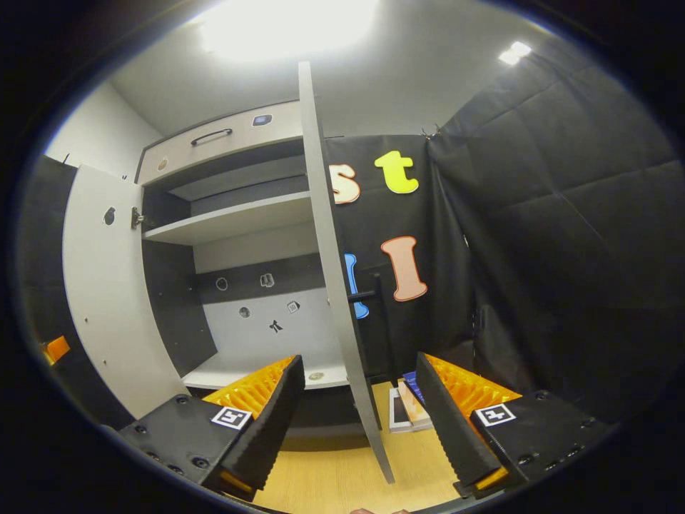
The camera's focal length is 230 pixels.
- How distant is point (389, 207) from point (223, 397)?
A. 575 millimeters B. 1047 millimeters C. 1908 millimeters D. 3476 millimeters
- B
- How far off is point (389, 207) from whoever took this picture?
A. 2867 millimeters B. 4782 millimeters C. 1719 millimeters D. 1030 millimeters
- D
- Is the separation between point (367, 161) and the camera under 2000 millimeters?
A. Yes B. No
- A
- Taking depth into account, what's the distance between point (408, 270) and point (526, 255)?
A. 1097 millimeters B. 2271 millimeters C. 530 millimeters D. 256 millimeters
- C
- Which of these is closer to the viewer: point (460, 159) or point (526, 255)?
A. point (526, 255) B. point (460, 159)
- A
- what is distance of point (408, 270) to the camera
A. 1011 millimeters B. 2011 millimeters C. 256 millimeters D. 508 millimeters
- A
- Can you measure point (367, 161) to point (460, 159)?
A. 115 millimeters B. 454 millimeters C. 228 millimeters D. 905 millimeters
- B
